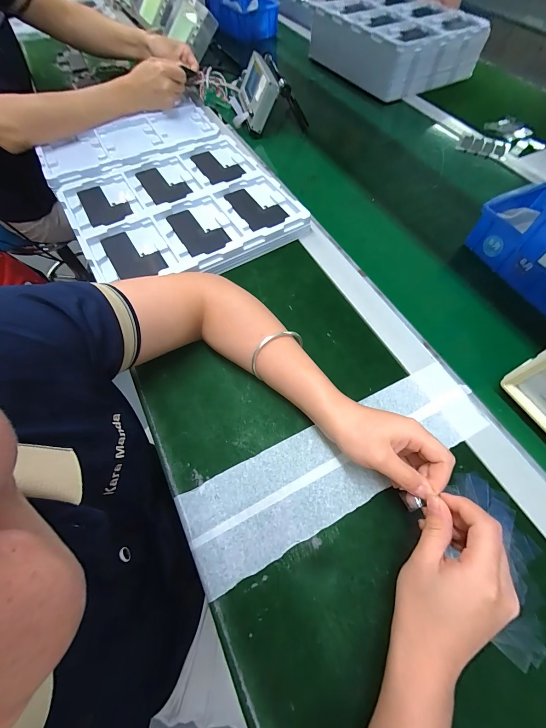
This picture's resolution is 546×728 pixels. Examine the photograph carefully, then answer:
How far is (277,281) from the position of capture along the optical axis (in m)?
0.418

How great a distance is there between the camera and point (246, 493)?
0.942 ft

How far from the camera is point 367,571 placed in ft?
0.846

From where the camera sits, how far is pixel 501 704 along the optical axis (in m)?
0.217

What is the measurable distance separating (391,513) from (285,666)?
5.97 inches

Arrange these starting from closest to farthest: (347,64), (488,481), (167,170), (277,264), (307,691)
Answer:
(307,691), (488,481), (277,264), (167,170), (347,64)

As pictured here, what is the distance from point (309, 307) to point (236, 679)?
37.8cm

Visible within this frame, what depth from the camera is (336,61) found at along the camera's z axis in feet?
2.435

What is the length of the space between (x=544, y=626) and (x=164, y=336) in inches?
16.75

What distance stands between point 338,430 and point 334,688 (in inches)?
7.72

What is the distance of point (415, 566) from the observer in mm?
210

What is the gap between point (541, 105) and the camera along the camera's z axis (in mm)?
664

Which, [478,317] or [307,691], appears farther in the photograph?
[478,317]

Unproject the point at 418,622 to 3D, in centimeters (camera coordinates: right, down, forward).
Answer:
(9.7, 17.3, 19.1)

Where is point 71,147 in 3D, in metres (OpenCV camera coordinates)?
(-0.369, -0.398, 0.524)

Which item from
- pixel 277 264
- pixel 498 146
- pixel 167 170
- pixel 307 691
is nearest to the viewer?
pixel 307 691

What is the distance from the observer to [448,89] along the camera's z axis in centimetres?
69.5

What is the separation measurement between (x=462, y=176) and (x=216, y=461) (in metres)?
0.655

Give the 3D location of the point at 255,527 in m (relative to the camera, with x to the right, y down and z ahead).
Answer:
(-0.017, 0.157, 0.274)

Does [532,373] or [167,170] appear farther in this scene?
[167,170]

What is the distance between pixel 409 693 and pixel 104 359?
1.038 feet

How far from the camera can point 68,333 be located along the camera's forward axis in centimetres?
21.7

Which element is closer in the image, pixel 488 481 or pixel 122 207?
pixel 488 481
